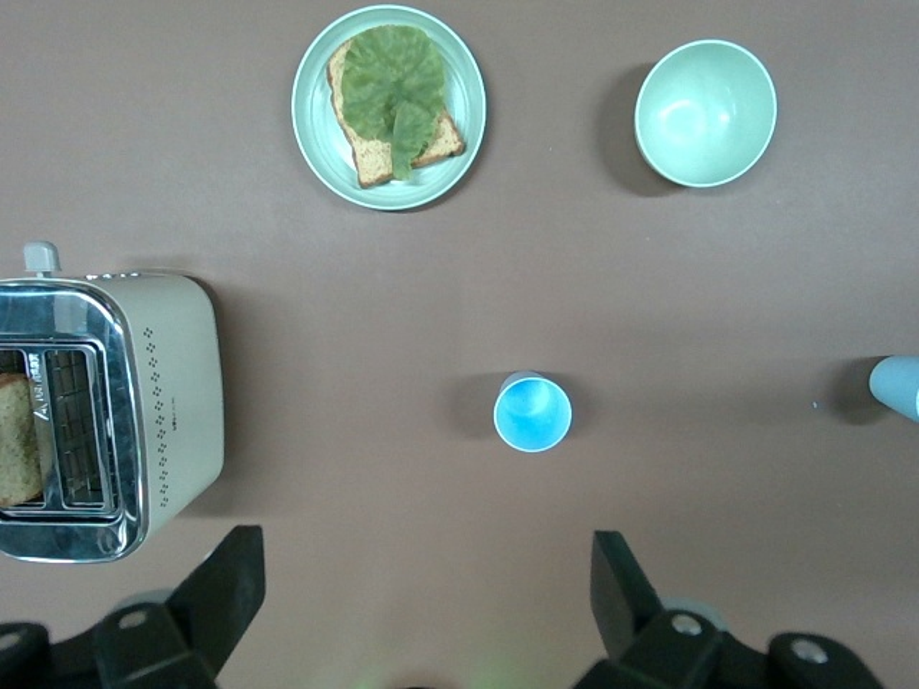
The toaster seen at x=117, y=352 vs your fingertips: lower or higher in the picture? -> higher
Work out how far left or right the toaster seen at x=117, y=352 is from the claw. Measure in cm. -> 27.6 cm left
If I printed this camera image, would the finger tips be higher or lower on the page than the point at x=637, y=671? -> higher
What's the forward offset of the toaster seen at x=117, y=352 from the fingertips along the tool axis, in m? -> 0.294 m
